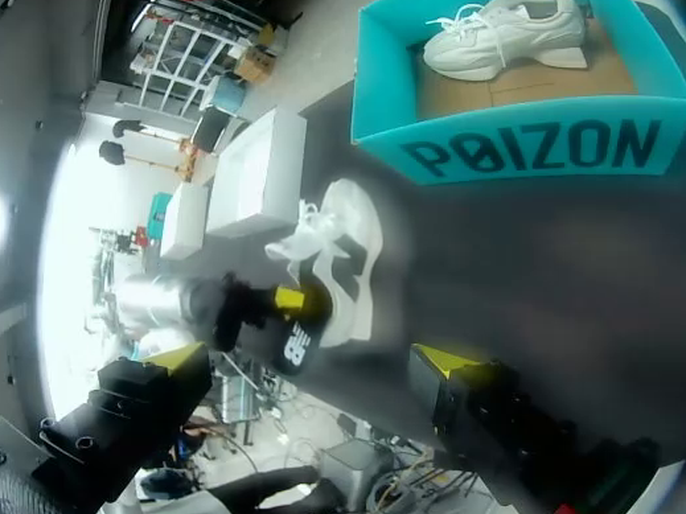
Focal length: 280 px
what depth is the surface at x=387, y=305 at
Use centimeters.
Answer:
44.1 cm
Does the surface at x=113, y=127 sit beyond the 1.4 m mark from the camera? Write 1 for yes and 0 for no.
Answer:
1
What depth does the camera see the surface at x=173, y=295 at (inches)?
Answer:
15.7 in
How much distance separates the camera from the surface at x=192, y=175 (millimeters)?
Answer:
4157 mm
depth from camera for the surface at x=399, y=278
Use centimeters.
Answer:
43.3 cm
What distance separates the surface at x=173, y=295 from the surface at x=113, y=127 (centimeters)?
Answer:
486.0 cm
